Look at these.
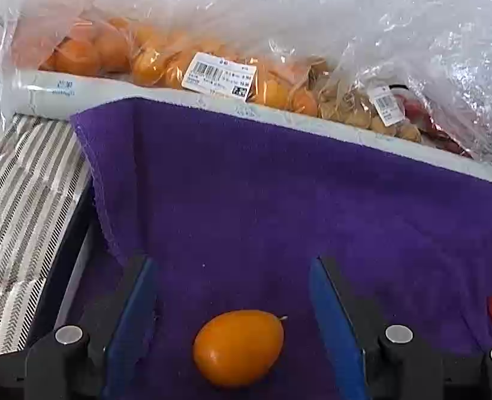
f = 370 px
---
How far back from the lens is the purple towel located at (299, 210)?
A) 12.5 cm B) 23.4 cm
B) 23.4 cm
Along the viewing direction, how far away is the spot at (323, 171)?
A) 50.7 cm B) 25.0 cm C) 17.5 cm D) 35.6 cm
B) 25.0 cm
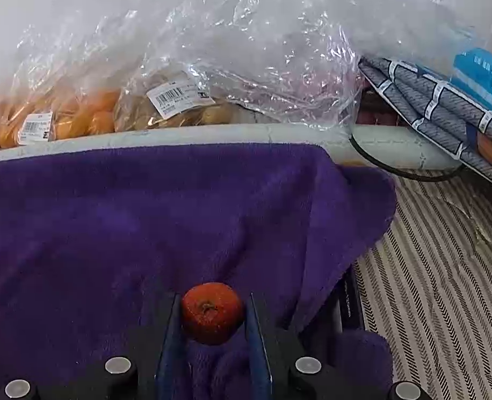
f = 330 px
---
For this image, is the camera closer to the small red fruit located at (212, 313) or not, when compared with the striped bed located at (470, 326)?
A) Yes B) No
A) Yes
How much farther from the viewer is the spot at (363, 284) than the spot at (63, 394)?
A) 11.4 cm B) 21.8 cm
A) 11.4 cm
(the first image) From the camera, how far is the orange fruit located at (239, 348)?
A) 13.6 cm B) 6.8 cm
A) 13.6 cm
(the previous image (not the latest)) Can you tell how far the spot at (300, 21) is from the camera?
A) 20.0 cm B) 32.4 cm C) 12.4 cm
B) 32.4 cm
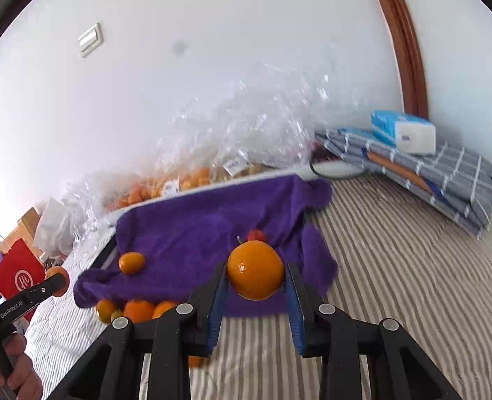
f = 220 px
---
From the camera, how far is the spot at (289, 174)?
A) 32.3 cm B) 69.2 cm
A) 32.3 cm
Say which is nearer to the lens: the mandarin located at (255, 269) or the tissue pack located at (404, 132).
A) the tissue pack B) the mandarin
B) the mandarin
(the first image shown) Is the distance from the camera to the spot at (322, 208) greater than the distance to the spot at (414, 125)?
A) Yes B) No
B) No
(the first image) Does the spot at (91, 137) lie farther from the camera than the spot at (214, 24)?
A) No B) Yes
A) No
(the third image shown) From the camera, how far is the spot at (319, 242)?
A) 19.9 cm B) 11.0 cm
A) 19.9 cm
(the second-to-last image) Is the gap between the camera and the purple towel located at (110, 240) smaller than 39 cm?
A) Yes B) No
A) Yes
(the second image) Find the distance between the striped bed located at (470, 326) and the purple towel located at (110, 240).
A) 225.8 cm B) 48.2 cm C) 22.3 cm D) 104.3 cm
C) 22.3 cm
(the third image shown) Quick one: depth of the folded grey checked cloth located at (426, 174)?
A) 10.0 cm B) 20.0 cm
B) 20.0 cm
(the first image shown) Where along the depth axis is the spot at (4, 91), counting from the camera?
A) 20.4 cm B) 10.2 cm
A) 20.4 cm
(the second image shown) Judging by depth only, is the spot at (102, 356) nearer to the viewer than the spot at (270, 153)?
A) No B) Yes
B) Yes
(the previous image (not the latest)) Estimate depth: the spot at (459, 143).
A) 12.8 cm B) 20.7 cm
B) 20.7 cm
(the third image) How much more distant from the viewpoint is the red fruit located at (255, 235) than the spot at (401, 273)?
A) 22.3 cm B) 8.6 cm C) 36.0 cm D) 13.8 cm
B) 8.6 cm
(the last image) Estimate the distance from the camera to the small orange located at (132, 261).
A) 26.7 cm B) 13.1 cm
A) 26.7 cm
